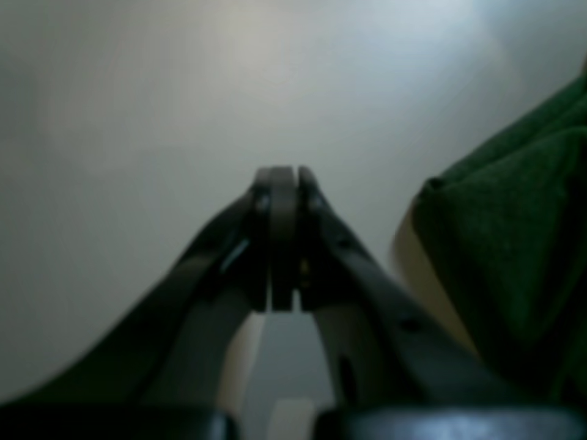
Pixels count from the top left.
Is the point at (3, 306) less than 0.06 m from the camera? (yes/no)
No.

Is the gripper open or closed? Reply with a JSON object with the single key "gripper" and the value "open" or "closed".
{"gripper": "closed"}

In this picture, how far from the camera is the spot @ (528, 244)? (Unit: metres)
Roughly 0.14 m.

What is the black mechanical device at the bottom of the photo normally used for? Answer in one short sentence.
It is used for grasping and holding objects.

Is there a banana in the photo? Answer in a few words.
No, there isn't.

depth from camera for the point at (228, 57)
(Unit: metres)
Roughly 0.16 m.

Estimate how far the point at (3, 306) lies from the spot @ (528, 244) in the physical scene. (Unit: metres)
Roughly 0.23 m.

